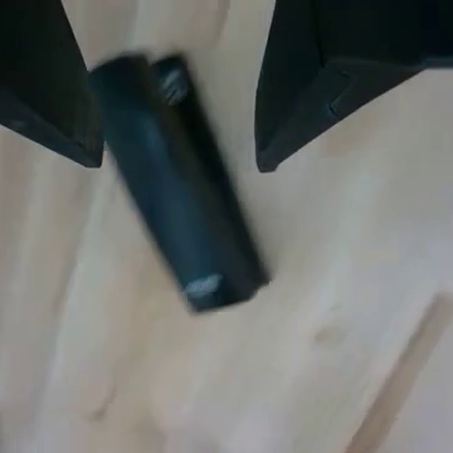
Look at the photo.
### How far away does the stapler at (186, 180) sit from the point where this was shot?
15.4 cm

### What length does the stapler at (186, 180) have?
10.3 cm

